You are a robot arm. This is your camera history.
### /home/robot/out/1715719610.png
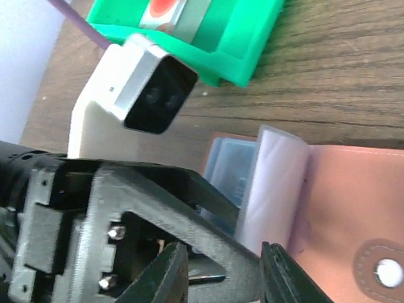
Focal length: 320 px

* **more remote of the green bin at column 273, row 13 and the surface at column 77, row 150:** The green bin at column 273, row 13
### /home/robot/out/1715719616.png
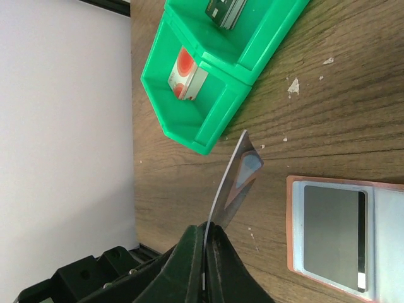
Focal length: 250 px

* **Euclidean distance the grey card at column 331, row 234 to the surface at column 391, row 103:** 12.4 centimetres
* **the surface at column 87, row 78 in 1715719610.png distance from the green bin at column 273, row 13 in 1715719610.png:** 33.9 centimetres
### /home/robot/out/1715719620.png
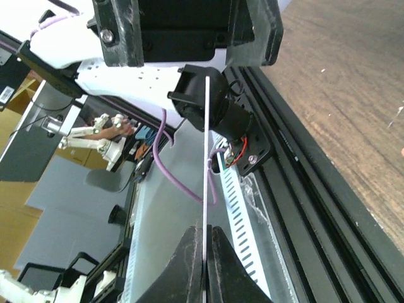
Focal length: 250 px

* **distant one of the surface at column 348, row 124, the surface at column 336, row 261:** The surface at column 348, row 124
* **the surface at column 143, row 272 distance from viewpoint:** 54.8 centimetres
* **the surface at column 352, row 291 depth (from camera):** 20.7 centimetres
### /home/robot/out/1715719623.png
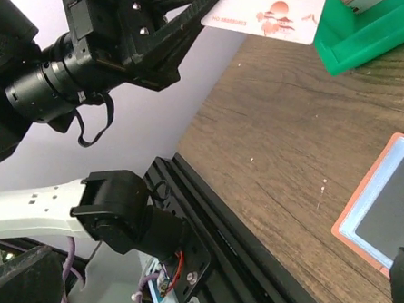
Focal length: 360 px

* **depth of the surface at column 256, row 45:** 64.3 centimetres
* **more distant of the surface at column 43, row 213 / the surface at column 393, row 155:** The surface at column 43, row 213
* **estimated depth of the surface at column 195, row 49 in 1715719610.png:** 20.6 centimetres
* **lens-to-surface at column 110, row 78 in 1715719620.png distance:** 41.1 centimetres
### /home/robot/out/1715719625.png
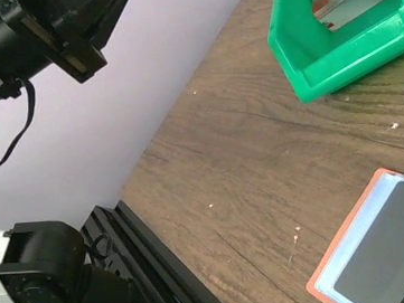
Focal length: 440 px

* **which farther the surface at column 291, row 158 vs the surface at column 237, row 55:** The surface at column 237, row 55
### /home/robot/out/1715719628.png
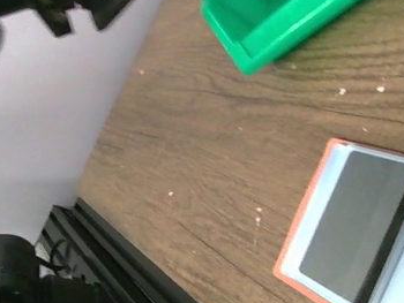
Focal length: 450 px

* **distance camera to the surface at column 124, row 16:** 76.0 centimetres
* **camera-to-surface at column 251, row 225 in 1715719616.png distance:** 32.1 centimetres
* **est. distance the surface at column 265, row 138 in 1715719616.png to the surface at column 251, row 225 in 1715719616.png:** 11.5 centimetres
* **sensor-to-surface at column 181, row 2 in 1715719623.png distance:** 27.3 centimetres
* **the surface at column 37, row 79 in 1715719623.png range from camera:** 29.5 centimetres
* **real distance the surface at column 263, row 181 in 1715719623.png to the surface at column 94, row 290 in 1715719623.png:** 44.9 centimetres
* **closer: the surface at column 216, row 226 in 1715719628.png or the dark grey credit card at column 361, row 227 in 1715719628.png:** The dark grey credit card at column 361, row 227 in 1715719628.png
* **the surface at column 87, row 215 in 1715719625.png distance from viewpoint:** 77.3 centimetres
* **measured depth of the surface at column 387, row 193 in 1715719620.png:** 22.1 centimetres
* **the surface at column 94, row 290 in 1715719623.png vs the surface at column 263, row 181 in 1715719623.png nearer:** The surface at column 263, row 181 in 1715719623.png
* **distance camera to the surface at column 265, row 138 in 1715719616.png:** 30.4 centimetres
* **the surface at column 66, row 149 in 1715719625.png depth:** 73.6 centimetres
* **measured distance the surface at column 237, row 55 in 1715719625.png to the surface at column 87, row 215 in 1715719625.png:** 38.3 centimetres
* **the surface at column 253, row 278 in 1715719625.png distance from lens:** 37.2 centimetres
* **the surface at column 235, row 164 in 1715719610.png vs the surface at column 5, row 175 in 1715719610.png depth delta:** 3.3 centimetres
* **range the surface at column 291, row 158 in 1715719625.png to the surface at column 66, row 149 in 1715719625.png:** 44.7 centimetres
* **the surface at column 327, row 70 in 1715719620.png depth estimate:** 35.3 centimetres
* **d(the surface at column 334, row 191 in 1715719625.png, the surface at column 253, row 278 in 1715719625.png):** 10.0 centimetres
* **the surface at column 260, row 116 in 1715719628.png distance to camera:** 40.1 centimetres
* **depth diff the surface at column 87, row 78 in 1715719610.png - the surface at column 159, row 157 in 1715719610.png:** 17.2 centimetres
